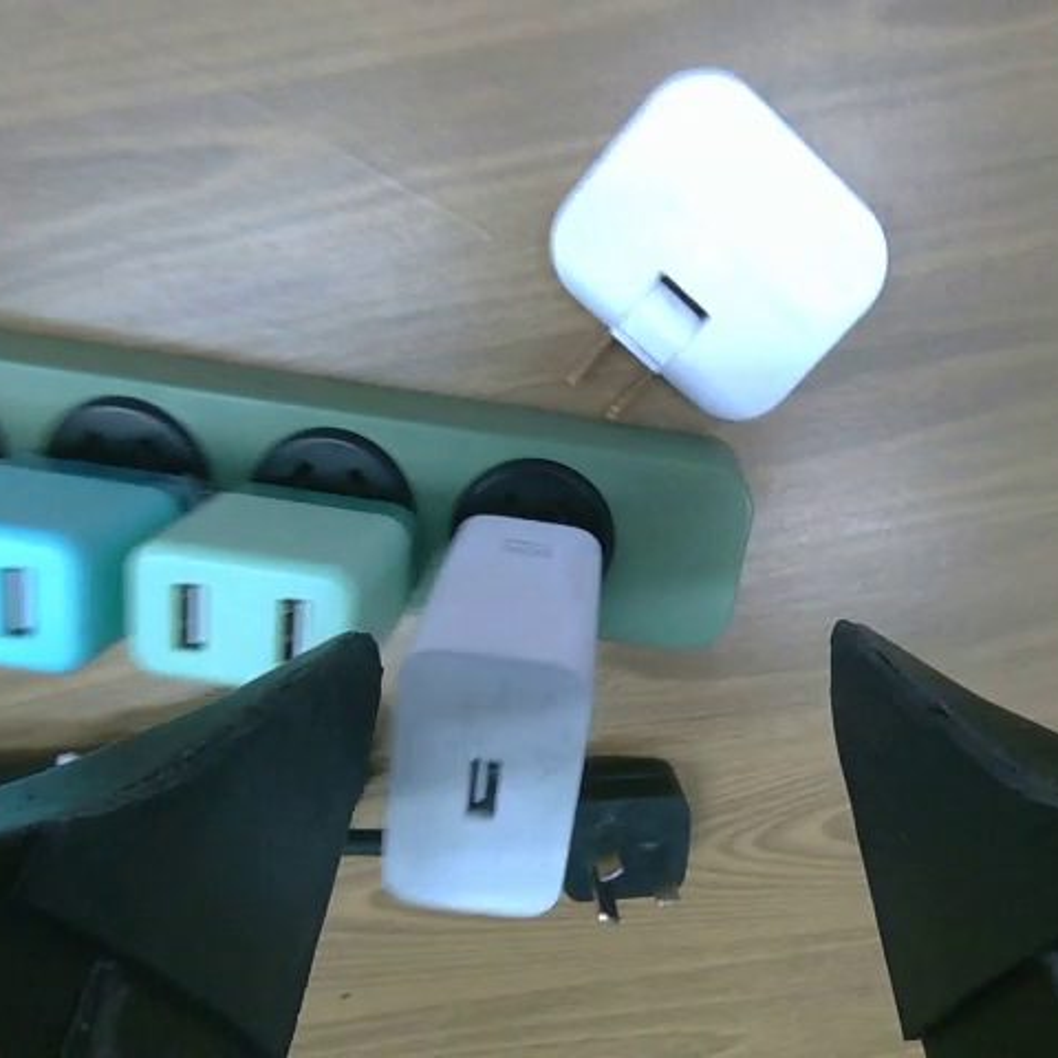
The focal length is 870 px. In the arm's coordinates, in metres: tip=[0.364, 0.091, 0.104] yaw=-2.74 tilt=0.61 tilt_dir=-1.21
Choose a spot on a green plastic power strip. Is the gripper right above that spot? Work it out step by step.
Green plastic power strip: at (675, 490)
Where the gripper would land: (601, 648)
Offset right in the image ≈ 0.016 m
Offset up in the image ≈ 0.016 m
Image right, in the arm's axes = (cos(yaw), sin(yaw)) = (cos(-2.74), sin(-2.74)) = (-0.920, -0.391)
Image up, in the arm's axes = (-sin(yaw), cos(yaw)) = (0.391, -0.920)
Move = offset right · image right + offset up · image up = 0.016 · (-0.920, -0.391) + 0.016 · (0.391, -0.920) = (-0.008, -0.021) m
New position = tip + move = (0.364, 0.091) + (-0.008, -0.021) = (0.356, 0.070) m
Distance to move = √((-0.008)² + (-0.021)²) = 0.022 m
Lined up (within 0.02 m)? 0.022 ≥ 0.02, so no
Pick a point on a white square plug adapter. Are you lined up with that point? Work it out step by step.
White square plug adapter: at (719, 247)
Where the gripper would land: (601, 648)
Offset right in the image ≈ 0.027 m
Offset up in the image ≈ 0.068 m
Image right, in the arm's axes = (cos(yaw), sin(yaw)) = (cos(-2.74), sin(-2.74)) = (-0.920, -0.391)
Image up, in the arm's axes = (-sin(yaw), cos(yaw)) = (0.391, -0.920)
Move = offset right · image right + offset up · image up = 0.027 · (-0.920, -0.391) + 0.068 · (0.391, -0.920) = (0.002, -0.073) m
New position = tip + move = (0.364, 0.091) + (0.002, -0.073) = (0.366, 0.018) m
Distance to move = √(0.002² + (-0.073)²) = 0.073 m
Lined up (within 0.02 m)? 0.073 ≥ 0.02, so no
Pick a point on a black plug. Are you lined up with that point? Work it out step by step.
Black plug: at (631, 843)
Where the gripper would land: (601, 648)
Offset right in the image ≈ 0.005 m
Offset up in the image ≈ -0.083 m
Image right, in the arm's axes = (cos(yaw), sin(yaw)) = (cos(-2.74), sin(-2.74)) = (-0.920, -0.391)
Image up, in the arm's axes = (-sin(yaw), cos(yaw)) = (0.391, -0.920)
Move = offset right · image right + offset up · image up = 0.005 · (-0.920, -0.391) + (-0.083) · (0.391, -0.920) = (-0.037, 0.074) m
New position = tip + move = (0.364, 0.091) + (-0.037, 0.074) = (0.327, 0.165) m
Distance to move = √((-0.037)² + 0.074²) = 0.083 m
Lined up (within 0.02 m)? 0.083 ≥ 0.02, so no
